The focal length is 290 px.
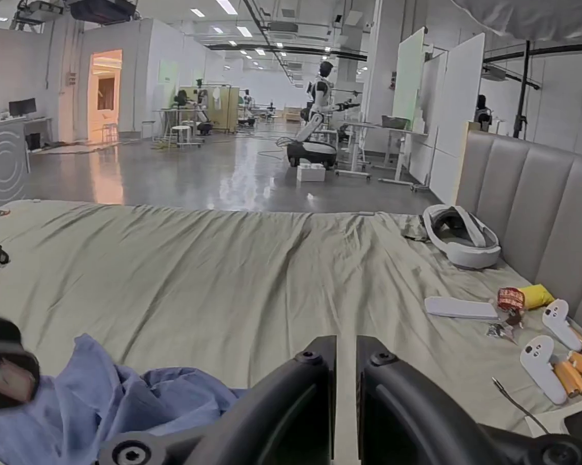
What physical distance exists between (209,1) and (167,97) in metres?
2.565

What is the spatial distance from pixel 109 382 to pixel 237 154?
476.3 cm

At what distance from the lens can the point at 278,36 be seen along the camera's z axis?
20.463 feet

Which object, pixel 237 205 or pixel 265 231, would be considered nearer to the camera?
pixel 265 231

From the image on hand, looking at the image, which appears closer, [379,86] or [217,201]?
[217,201]

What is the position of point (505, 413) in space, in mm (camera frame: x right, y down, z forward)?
(283, 262, 279)

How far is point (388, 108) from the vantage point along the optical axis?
5068 millimetres

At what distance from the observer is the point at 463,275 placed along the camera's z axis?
613 millimetres

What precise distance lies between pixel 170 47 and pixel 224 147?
340.6 cm

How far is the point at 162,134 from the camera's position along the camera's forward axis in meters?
6.080

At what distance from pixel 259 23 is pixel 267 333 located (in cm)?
776.5

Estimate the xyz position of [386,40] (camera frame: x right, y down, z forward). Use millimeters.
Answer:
(1721, -3784, 4688)

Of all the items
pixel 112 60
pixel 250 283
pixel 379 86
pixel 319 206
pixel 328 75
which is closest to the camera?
pixel 250 283

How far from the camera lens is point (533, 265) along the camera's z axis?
1.800 feet

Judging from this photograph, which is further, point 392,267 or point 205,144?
point 205,144

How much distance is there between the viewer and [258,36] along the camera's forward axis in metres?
6.254

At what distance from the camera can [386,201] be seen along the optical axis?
290.6 cm

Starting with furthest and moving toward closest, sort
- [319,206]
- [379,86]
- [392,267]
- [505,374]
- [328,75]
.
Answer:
[379,86] → [328,75] → [319,206] → [392,267] → [505,374]

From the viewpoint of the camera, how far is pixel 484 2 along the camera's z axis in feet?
2.163

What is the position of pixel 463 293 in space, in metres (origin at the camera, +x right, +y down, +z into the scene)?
(0.369, 0.138, 0.547)

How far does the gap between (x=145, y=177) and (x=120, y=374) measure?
141.45 inches

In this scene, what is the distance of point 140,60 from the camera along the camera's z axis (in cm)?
549.8

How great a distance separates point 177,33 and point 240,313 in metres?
8.047
